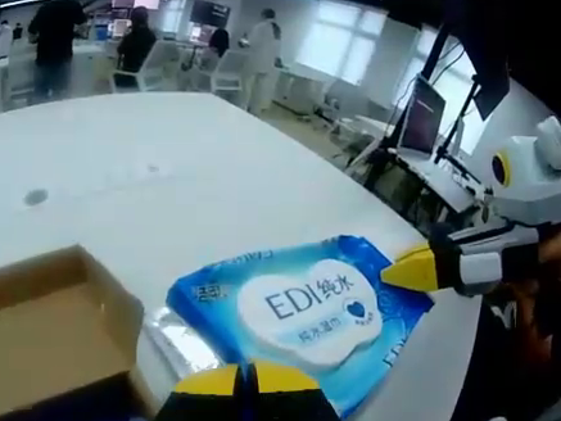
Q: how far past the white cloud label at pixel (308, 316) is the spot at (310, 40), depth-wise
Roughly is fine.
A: 428cm
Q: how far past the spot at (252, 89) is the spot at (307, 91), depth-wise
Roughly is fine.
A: 108cm
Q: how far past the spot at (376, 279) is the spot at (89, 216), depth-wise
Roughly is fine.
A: 10cm
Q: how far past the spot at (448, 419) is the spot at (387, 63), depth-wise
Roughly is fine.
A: 365cm
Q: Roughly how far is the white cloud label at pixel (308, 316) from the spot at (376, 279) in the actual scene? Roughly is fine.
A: 8cm
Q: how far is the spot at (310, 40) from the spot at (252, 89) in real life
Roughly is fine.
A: 216cm
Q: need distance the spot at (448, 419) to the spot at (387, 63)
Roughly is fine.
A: 486cm
